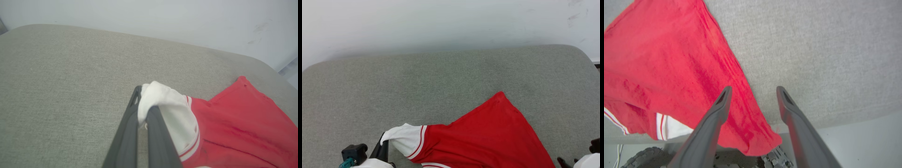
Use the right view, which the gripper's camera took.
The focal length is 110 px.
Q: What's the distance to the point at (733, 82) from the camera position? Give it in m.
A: 0.159m
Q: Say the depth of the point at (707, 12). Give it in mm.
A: 165mm
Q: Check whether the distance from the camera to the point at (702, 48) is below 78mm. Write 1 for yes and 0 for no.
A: 0
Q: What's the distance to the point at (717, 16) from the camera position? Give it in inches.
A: 6.6in
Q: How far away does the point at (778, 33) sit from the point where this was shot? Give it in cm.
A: 15.6cm
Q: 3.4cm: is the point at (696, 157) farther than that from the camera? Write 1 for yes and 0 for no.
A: 1
